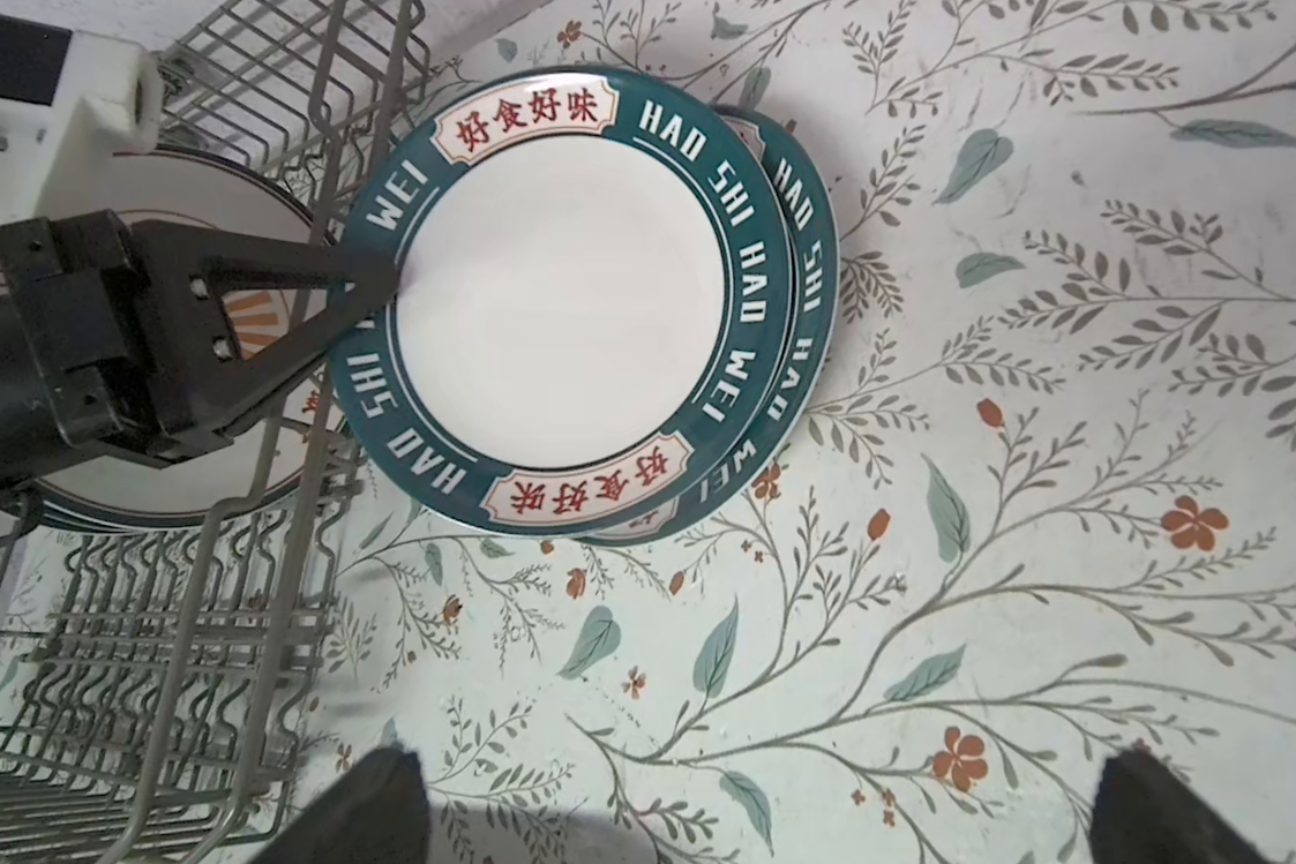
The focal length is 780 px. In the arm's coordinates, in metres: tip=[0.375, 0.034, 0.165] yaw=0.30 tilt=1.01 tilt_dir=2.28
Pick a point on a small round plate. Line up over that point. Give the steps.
Small round plate: pixel (796, 183)
Spot straight below the gripper: (1046, 755)
Error right in the picture ≈ -0.062 m
Error up in the picture ≈ 0.188 m
Picture right, in the arm's axes = (cos(yaw), sin(yaw)) = (cos(0.30), sin(0.30)) = (0.955, 0.296)
Picture up, in the arm's axes = (-sin(yaw), cos(yaw)) = (-0.296, 0.955)
Move = error right × picture right + error up × picture up = -0.062 × (0.955, 0.296) + 0.188 × (-0.296, 0.955) = (-0.115, 0.161) m
Target = tip + move = (0.375, 0.034) + (-0.115, 0.161) = (0.260, 0.195) m
Length of the move = √((-0.115)² + 0.161²) = 0.198 m
Lined up before moving (within 0.02 m)? 0.198 ≥ 0.02, so no
